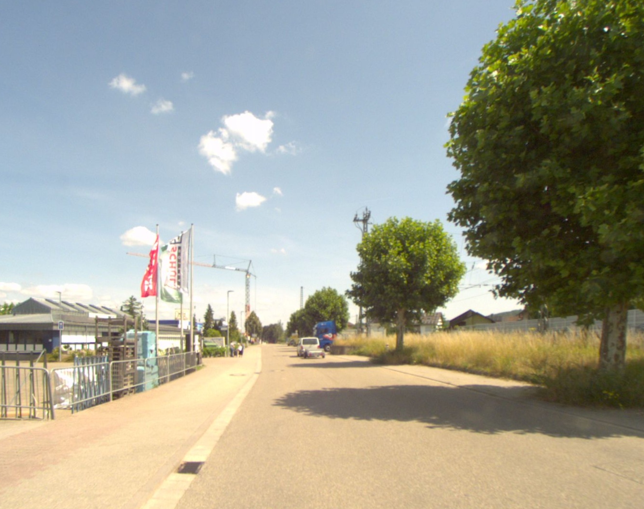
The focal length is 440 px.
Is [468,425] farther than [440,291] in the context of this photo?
No

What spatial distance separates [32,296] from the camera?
51.3m

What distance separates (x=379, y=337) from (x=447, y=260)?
16911 mm

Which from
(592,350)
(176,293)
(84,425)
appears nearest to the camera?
(84,425)

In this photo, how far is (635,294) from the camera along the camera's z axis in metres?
8.57

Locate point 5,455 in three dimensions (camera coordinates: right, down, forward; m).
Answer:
(-4.62, 2.86, 5.44)

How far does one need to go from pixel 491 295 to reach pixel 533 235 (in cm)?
243

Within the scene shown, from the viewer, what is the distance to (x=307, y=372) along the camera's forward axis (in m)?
21.9

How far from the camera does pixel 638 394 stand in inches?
364

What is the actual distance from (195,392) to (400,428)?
318 inches

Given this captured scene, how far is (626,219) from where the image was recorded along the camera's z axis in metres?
8.31

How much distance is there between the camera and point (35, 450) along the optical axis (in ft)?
19.1

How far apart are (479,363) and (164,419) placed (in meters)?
14.8

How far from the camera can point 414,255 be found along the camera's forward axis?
1009 inches

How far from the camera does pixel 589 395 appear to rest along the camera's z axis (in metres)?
9.42

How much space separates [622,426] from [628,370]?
3547 millimetres

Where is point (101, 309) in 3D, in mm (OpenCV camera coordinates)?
(-33079, 7971, 61605)

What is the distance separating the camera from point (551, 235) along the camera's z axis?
1102 centimetres

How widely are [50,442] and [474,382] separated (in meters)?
14.2

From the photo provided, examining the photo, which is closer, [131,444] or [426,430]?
[131,444]

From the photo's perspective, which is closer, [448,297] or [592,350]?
[592,350]

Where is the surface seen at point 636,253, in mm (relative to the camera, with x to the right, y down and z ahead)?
(5160, 94, 8096)

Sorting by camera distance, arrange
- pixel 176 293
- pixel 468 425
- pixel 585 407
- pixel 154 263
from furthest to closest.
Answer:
pixel 176 293, pixel 154 263, pixel 585 407, pixel 468 425
